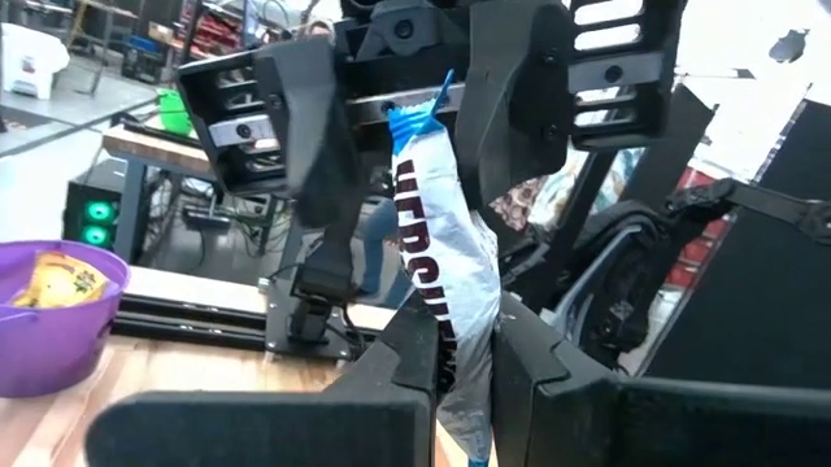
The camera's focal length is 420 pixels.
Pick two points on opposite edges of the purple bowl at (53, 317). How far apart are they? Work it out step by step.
Physical span ≈ 16.8 cm
Edges: (64, 241), (64, 388)
Apparent span = 388 − 241 = 147 px
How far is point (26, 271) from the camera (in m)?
0.472
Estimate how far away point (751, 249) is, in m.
1.641
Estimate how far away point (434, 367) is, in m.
0.067
